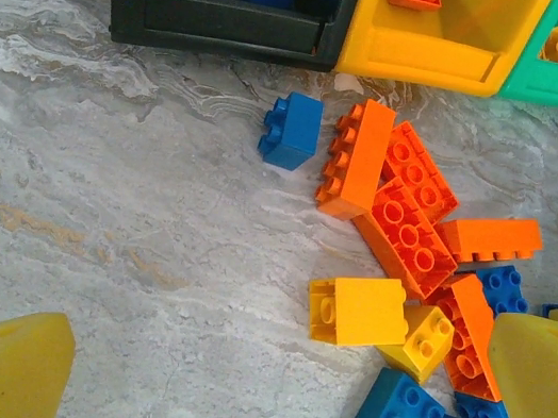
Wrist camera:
Query: If we want the gripper farther from the yellow brick at x=353, y=312, do we nudge it right or left?
Result: Left
Query: In image coordinates, is the yellow brick at x=353, y=312 located right or left of the yellow-orange bin at x=490, y=9?
Result: Left
Query: I need the small blue brick at x=286, y=145 at the yellow-orange bin at x=490, y=9. Do I move it left or right in the picture?
Result: Right
Query: Does forward motion of 40 millimetres put the gripper's fingertips on the far side of the point level with the yellow brick at x=353, y=312?
Result: No
Query: For the yellow-orange bin at x=490, y=9 to reach the yellow brick at x=353, y=312, which vertical direction in the image does it need to move?
Result: Down
Query: If someone slid the yellow-orange bin at x=490, y=9 over to the small blue brick at x=286, y=145, would it travel up or down in the frame?
Result: Down
